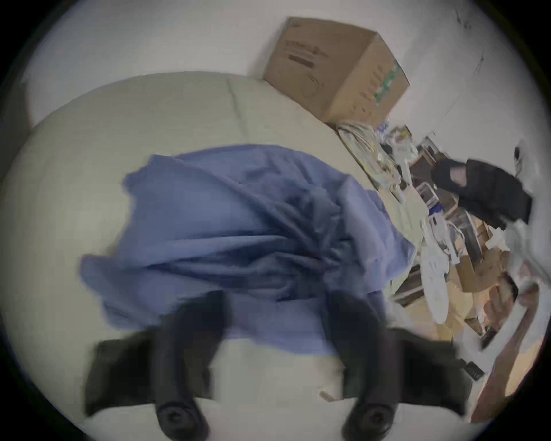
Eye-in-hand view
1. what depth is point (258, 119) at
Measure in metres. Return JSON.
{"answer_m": 0.370}
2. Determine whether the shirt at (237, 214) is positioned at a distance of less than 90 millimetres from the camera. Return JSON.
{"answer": false}
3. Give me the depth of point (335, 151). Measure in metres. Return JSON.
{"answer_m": 0.446}
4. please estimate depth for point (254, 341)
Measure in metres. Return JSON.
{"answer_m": 0.133}
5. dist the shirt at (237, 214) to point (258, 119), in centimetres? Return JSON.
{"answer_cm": 31.8}
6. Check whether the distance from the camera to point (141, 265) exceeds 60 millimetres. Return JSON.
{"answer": true}
